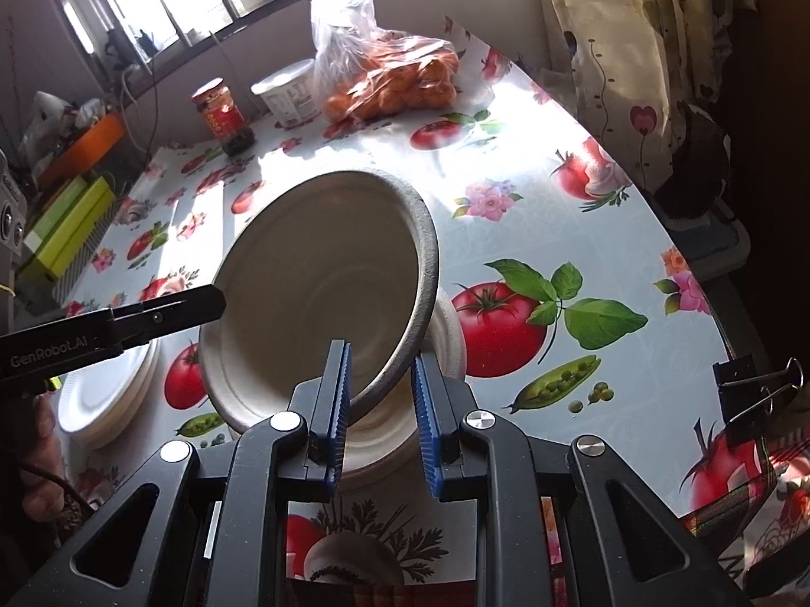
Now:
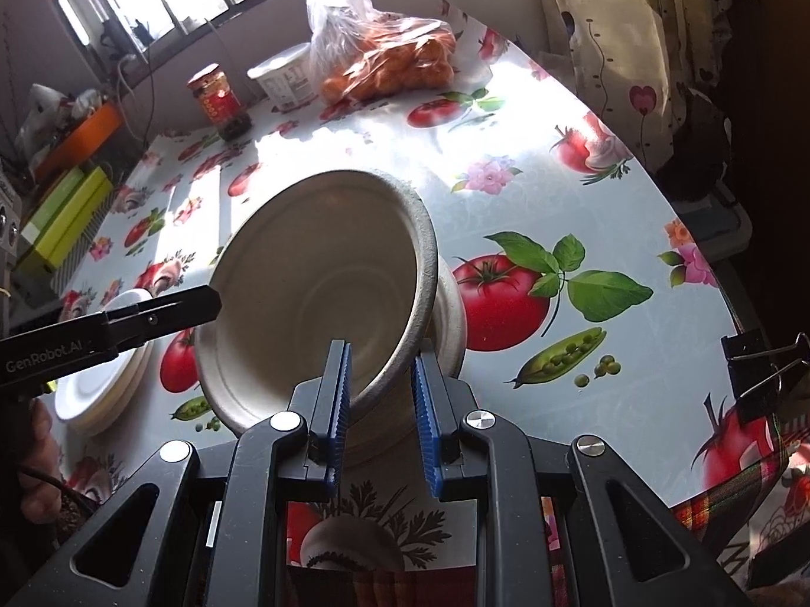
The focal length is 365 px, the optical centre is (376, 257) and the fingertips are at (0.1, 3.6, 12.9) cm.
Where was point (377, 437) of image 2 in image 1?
[379, 461]
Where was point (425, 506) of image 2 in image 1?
[424, 523]
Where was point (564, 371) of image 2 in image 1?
[559, 397]
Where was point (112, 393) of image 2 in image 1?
[116, 408]
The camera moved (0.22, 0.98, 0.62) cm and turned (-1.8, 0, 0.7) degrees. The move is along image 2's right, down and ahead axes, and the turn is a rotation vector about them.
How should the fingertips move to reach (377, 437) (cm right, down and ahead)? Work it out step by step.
Same point in image 1: (379, 461)
Lens distortion: too large to triangulate
Depth ≈ 13.0 cm
Right of the camera ≈ 0.1 cm
Down from the camera ≈ 7.0 cm
Offset = (right, down, depth) - fingertips = (0.1, 7.0, 13.0) - (0.1, 3.6, 12.9) = (0.0, 3.4, 0.1) cm
Between the fingers? no
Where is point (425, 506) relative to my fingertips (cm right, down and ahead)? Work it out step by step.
Same point in image 1: (424, 523)
Lens distortion: too large to triangulate
Depth ≈ 14.3 cm
Right of the camera ≈ 2.3 cm
Down from the camera ≈ 11.9 cm
Offset = (right, down, depth) - fingertips = (2.3, 11.9, 14.3) - (0.1, 3.6, 12.9) = (2.2, 8.3, 1.4) cm
Between the fingers? no
